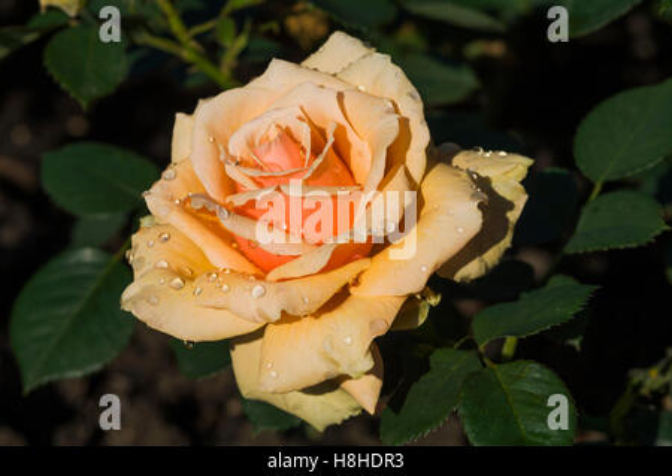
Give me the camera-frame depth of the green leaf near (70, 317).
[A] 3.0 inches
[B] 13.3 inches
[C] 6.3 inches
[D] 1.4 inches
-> B
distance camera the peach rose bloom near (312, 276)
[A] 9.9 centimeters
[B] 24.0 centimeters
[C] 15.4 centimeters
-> B
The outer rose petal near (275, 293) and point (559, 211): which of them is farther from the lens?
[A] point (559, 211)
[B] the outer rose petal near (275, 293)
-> A
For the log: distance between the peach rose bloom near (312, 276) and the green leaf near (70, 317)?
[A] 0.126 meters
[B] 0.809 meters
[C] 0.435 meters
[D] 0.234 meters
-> A
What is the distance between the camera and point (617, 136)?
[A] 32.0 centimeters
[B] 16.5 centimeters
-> A
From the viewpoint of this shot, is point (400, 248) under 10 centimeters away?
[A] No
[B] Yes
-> A
